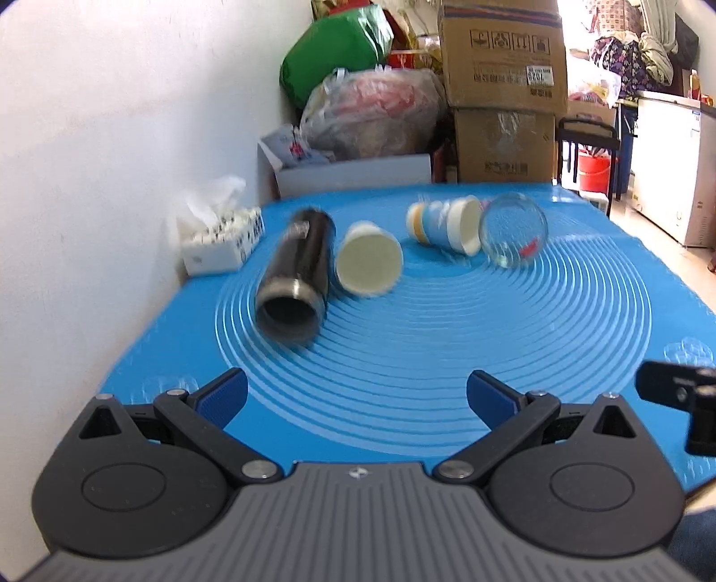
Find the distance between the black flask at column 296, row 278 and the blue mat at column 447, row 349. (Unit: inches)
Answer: 5.5
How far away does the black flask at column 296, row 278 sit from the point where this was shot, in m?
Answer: 0.278
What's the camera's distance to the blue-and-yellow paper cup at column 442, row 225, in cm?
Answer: 38.3
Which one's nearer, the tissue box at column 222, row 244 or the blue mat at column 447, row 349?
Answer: blue mat
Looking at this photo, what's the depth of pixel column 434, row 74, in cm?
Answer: 72.3
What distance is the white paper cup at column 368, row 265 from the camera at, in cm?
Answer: 33.9
